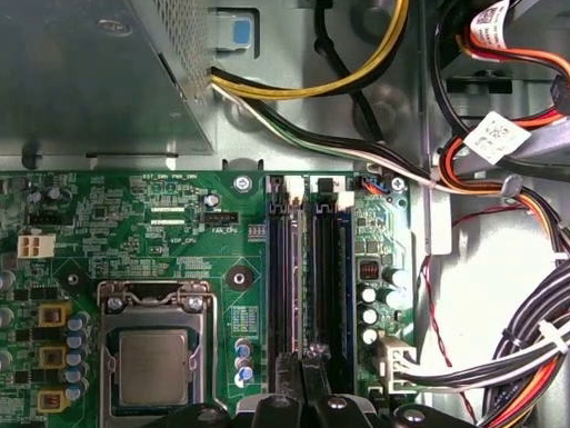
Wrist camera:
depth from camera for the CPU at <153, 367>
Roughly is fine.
about 0.19 metres
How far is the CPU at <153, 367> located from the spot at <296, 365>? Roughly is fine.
about 0.09 metres
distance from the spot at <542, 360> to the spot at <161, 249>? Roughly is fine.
about 0.16 metres
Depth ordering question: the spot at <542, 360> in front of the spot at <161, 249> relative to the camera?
yes
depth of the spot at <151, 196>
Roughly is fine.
about 0.20 metres
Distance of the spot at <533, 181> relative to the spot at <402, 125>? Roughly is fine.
about 0.06 metres
